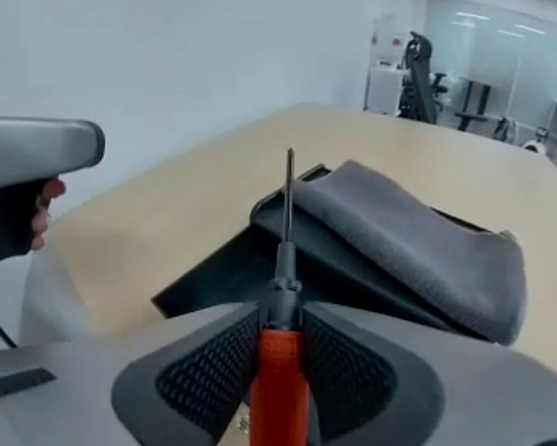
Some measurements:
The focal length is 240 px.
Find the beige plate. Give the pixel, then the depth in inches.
No beige plate in view.
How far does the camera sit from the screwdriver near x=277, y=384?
Roughly 4.0 inches.
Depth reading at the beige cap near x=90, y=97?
No beige cap in view.
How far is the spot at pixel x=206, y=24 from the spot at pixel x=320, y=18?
Roughly 27.5 inches.
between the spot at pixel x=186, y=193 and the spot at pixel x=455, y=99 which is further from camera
The spot at pixel x=455, y=99.
